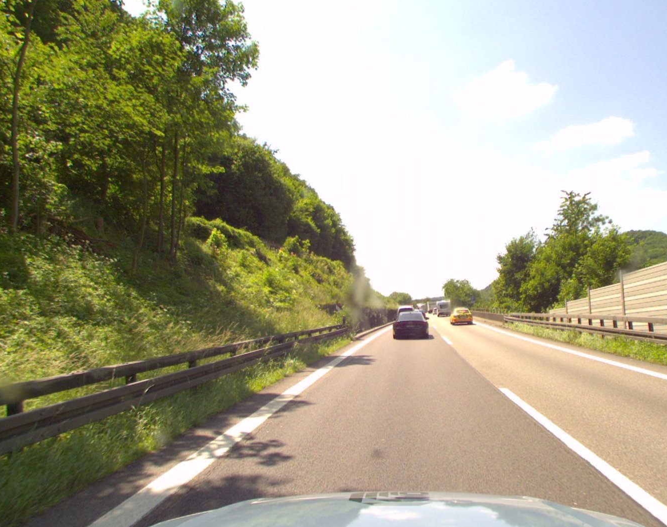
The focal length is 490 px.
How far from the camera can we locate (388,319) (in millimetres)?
55250

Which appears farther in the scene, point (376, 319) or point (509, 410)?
point (376, 319)

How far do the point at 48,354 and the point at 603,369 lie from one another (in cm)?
1207

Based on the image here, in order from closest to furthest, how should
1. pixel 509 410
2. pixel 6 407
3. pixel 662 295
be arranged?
pixel 6 407
pixel 509 410
pixel 662 295

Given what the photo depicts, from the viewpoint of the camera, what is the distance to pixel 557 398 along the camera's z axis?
7.71 m

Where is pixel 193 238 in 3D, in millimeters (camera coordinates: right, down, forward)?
(-7436, -1252, 27691)

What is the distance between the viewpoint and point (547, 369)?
36.6 feet

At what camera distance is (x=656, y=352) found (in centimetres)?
1230

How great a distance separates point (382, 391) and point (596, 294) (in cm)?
1729

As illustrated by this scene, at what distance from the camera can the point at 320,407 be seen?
749cm

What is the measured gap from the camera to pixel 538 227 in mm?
72569

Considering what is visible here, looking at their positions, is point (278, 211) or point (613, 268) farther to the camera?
point (278, 211)

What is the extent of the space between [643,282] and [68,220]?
20.4 m

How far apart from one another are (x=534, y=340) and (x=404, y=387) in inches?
542

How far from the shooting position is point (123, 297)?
15.5 meters

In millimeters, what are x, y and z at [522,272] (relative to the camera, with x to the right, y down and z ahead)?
(18981, 898, 46555)

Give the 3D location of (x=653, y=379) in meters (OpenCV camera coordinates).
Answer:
(6.69, 2.36, 9.29)

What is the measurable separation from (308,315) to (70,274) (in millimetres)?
8924

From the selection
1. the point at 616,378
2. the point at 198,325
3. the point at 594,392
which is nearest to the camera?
the point at 594,392

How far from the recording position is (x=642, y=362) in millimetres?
11832

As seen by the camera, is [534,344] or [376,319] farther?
[376,319]

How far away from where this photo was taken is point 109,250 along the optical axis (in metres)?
18.7

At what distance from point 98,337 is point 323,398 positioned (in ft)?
20.2
